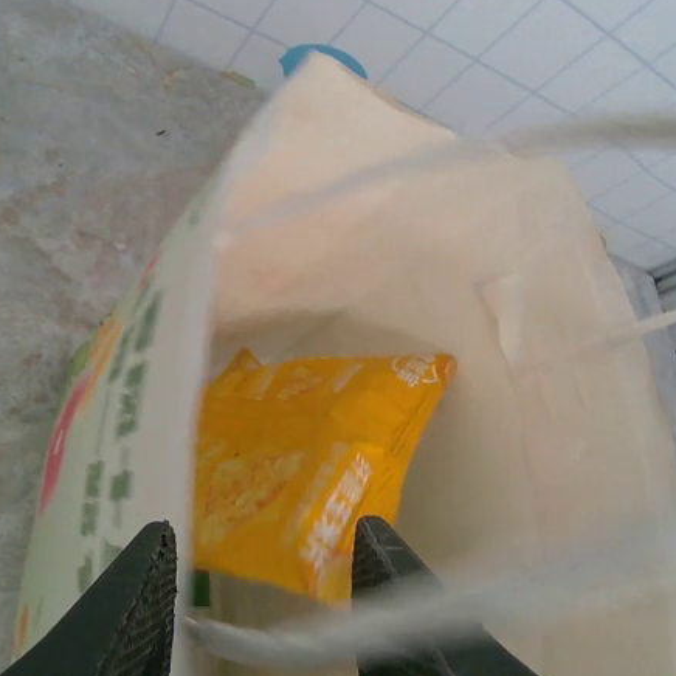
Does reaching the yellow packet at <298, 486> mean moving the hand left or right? right
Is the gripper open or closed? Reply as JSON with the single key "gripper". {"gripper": "open"}
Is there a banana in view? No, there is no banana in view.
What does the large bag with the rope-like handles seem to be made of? The bag seems to be made of paper.
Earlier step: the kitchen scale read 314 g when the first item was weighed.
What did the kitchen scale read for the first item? 314 g
